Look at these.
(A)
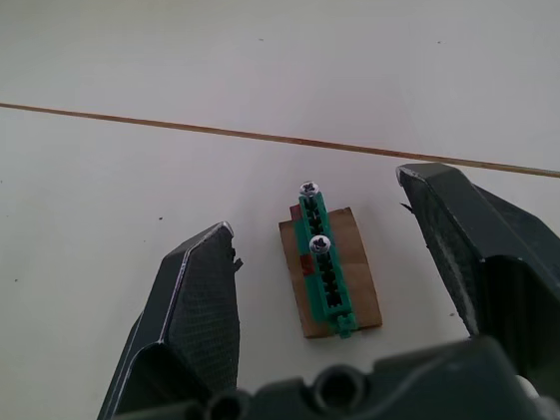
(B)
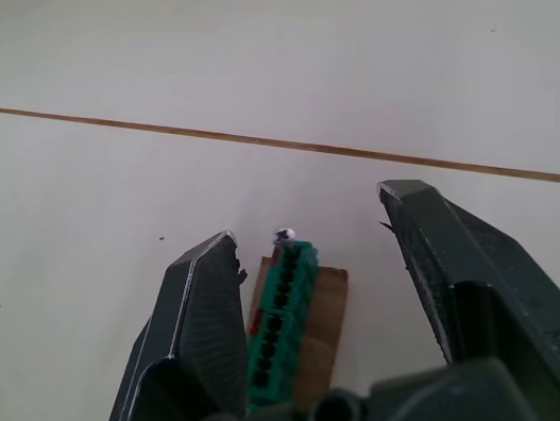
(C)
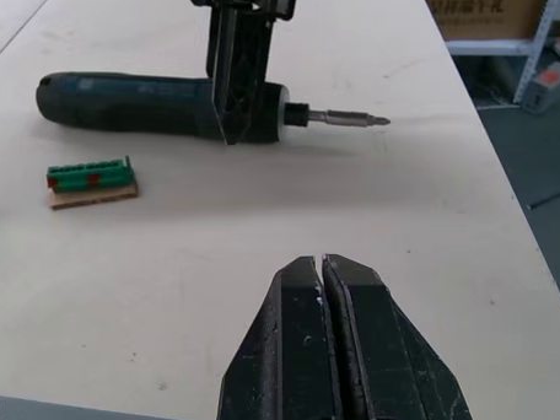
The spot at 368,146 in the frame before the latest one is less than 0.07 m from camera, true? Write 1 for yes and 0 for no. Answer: 0
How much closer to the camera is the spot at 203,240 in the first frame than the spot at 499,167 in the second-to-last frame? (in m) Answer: 0.044 m
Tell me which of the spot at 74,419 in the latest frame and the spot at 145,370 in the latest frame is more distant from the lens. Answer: the spot at 145,370 in the latest frame
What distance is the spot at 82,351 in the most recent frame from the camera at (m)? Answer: 0.210 m
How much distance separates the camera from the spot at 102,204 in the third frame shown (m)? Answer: 0.281 m
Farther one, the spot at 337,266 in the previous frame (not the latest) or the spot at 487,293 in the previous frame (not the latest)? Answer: the spot at 337,266 in the previous frame (not the latest)
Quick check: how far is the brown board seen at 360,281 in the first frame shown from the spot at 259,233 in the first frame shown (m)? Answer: 0.037 m
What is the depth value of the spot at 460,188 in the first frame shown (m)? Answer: 0.075 m
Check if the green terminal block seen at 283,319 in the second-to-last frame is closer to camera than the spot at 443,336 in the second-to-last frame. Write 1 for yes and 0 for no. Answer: 0
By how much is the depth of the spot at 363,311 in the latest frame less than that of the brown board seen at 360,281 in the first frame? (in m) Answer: 0.048 m
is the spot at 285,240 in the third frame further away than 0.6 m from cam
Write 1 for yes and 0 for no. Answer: 0
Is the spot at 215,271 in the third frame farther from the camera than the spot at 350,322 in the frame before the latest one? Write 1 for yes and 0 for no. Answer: 1
